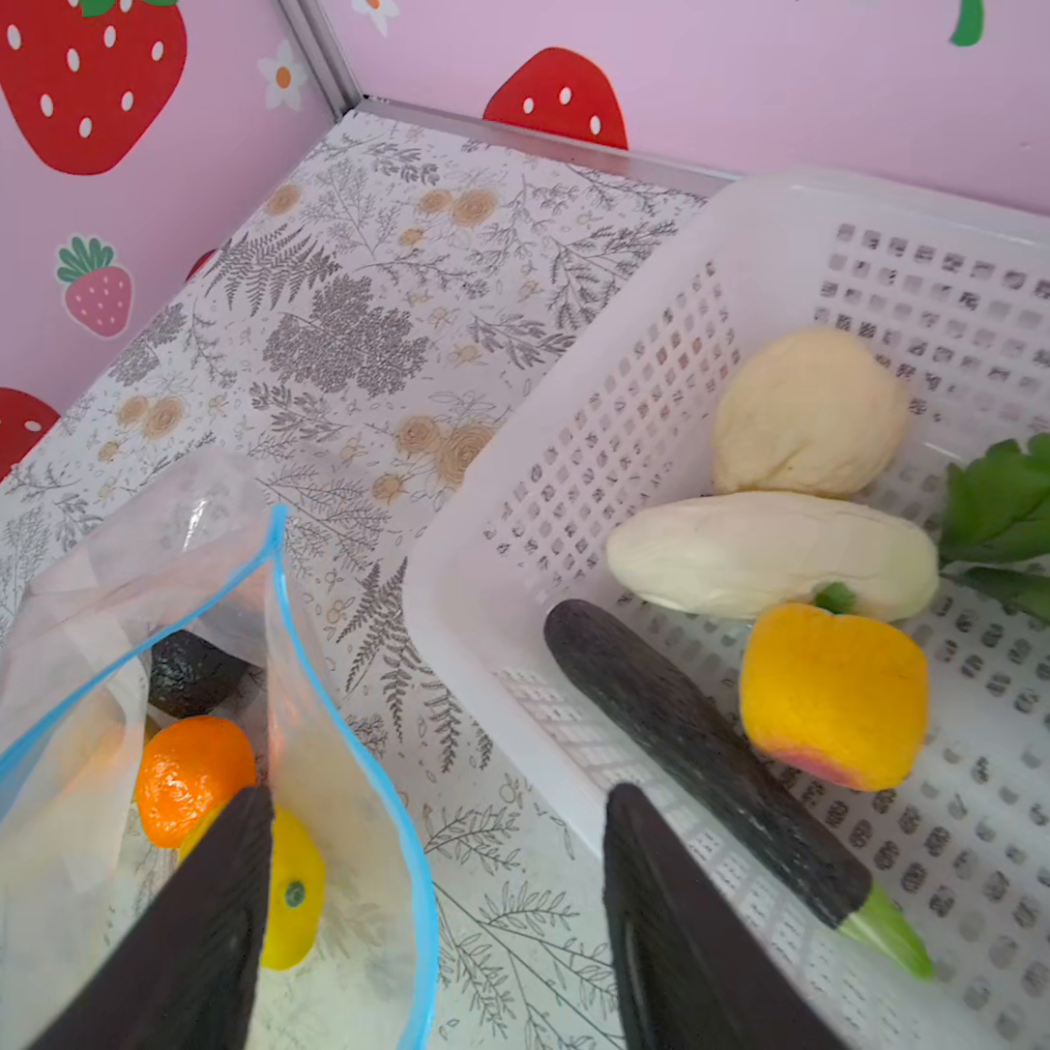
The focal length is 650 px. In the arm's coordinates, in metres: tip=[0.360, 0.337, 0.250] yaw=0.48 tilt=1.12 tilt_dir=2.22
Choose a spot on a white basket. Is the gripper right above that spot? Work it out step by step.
White basket: pixel (522, 511)
Going straight down, the gripper lands at: (616, 906)
Gap right in the picture ≈ -0.009 m
Gap up in the picture ≈ 0.134 m
Picture right, in the arm's axes = (cos(yaw), sin(yaw)) = (cos(0.48), sin(0.48)) = (0.887, 0.462)
Picture up, in the arm's axes = (-sin(yaw), cos(yaw)) = (-0.462, 0.887)
Move = gap right * picture right + gap up * picture up = -0.009 * (0.887, 0.462) + 0.134 * (-0.462, 0.887) = (-0.070, 0.115) m
Goal = tip + move = (0.360, 0.337) + (-0.070, 0.115) = (0.290, 0.452) m
Distance to move = sqrt((-0.070)^2 + 0.115^2) = 0.135 m
Lined up (within 0.02 m)? 0.135 >= 0.02, so no
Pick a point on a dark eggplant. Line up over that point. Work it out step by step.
Dark eggplant: pixel (694, 753)
Going straight down, the gripper lands at: (616, 906)
Gap right in the picture ≈ 0.043 m
Gap up in the picture ≈ 0.045 m
Picture right, in the arm's axes = (cos(yaw), sin(yaw)) = (cos(0.48), sin(0.48)) = (0.887, 0.462)
Picture up, in the arm's axes = (-sin(yaw), cos(yaw)) = (-0.462, 0.887)
Move = gap right * picture right + gap up * picture up = 0.043 * (0.887, 0.462) + 0.045 * (-0.462, 0.887) = (0.017, 0.060) m
Goal = tip + move = (0.360, 0.337) + (0.017, 0.060) = (0.377, 0.397) m
Distance to move = sqrt(0.017^2 + 0.060^2) = 0.062 m
Lined up already (within 0.02 m)? 0.062 >= 0.02, so no
